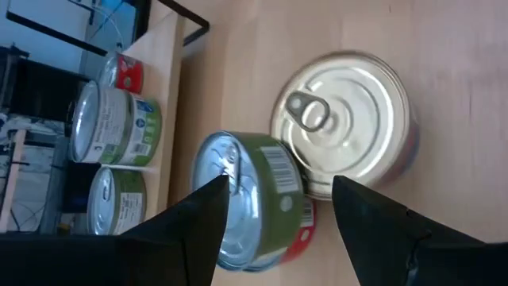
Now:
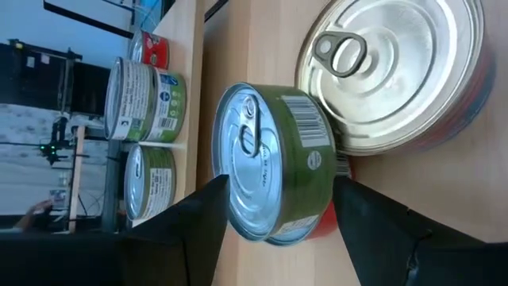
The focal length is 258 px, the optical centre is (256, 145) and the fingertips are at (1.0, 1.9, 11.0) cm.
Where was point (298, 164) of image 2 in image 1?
[274, 206]
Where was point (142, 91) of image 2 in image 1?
[118, 118]
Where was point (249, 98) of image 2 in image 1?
[231, 145]
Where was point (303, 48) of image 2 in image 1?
[278, 100]
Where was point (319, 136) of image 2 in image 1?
[291, 183]
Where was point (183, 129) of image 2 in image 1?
[156, 155]
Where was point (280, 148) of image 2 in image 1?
[259, 193]
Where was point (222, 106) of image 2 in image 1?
[204, 146]
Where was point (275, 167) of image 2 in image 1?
[254, 208]
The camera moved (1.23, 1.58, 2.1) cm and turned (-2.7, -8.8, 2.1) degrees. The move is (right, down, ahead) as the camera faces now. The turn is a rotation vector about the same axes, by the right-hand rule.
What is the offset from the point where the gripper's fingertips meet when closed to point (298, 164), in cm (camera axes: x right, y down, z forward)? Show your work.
Match in image 1: (274, 206)
Lens distortion: small
With the camera's turn undone = (274, 206) rotated by (2.7, 8.8, -2.1) degrees = (316, 193)
Disparity in y = 193 - 164 = 29 px
Pixels from centre = 193 - 145 = 48 px
Depth = (focal length * move down - pixels from centre * move ahead) / disparity = (258 * 1.58 - 48 * 2.1) / 29 = (407.64 - 100.8) / 29 = 306.84 / 29 = 10.6 cm
Right of the camera = (x - centre x) * depth / focal length = (298 - 256) * 10.6 / 258 = 1.7 cm
Down from the camera = (y - centre y) * depth / focal length = (164 - 145) * 10.6 / 258 = 0.8 cm
Offset = (right, down, depth) - fingertips = (1.7, 0.8, 10.6) - (1.0, 1.9, 11.0) = (0.7, -1.1, -0.4) cm
If I closed now, would that point be between the fingertips? maybe
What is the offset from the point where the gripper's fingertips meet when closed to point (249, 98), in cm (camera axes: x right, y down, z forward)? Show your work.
Match in image 1: (231, 145)
Lens distortion: small
With the camera's turn undone = (231, 145) rotated by (2.7, 8.8, -2.1) degrees = (271, 133)
Disparity in y = 133 - 98 = 35 px
Pixels from centre = 133 - 145 = -12 px
Depth = (focal length * move down - pixels from centre * move ahead) / disparity = (258 * 1.58 - (-12) * 2.1) / 35 = (407.64 - (-25.2)) / 35 = 432.84 / 35 = 12.4 cm
Right of the camera = (x - centre x) * depth / focal length = (249 - 256) * 12.4 / 258 = -0.3 cm
Down from the camera = (y - centre y) * depth / focal length = (98 - 145) * 12.4 / 258 = -2.3 cm
Offset = (right, down, depth) - fingertips = (-0.3, -2.3, 12.4) - (1.0, 1.9, 11.0) = (-1.3, -4.2, 1.4) cm
If I closed now, would that point be between the fingertips? no
